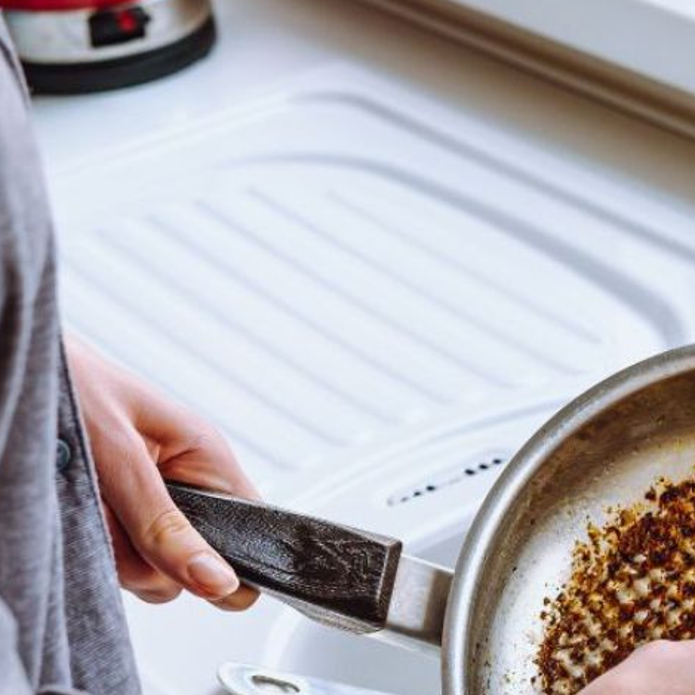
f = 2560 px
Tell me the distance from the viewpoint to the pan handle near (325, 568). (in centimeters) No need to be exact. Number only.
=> 98
